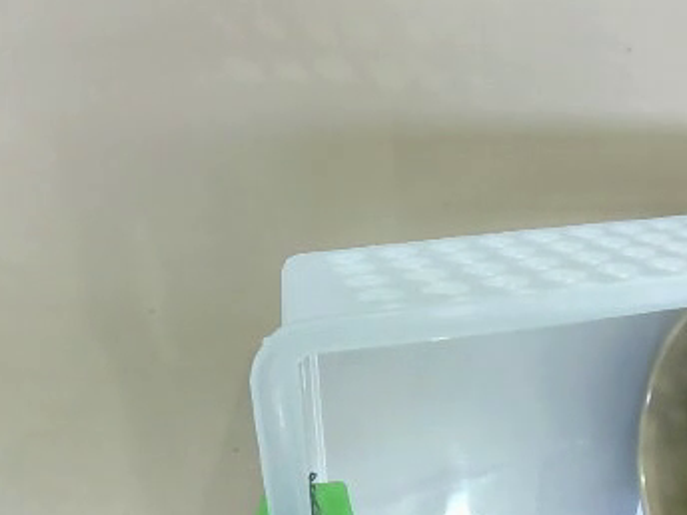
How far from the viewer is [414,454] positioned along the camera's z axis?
0.215m

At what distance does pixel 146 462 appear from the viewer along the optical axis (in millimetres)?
226

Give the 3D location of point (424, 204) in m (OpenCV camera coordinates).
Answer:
(0.023, -0.015, 0.205)

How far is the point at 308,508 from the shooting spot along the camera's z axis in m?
0.110

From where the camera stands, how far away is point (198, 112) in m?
0.195

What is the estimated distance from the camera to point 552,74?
7.68 inches

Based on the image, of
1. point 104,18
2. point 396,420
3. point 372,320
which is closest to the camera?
point 372,320

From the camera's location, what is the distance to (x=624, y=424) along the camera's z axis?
215mm

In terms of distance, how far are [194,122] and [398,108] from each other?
0.184ft

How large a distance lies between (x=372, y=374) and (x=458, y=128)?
0.244ft

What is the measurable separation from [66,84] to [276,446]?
13.3 centimetres

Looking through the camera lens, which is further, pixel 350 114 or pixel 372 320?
pixel 350 114

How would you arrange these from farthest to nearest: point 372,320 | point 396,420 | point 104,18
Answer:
1. point 396,420
2. point 104,18
3. point 372,320

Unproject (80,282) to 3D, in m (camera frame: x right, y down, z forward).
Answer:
(-0.079, 0.007, 0.208)

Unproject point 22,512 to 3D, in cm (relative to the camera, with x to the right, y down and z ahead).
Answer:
(-11.6, 9.2, 23.4)

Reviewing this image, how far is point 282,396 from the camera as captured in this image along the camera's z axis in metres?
0.105

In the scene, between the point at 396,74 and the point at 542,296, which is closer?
the point at 542,296

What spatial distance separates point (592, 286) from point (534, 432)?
119 millimetres

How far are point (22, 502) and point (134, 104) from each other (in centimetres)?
14.8

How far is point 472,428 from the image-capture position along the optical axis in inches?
8.39

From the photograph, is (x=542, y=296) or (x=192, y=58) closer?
(x=542, y=296)

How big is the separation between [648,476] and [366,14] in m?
0.157

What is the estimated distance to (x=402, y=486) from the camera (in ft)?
0.717
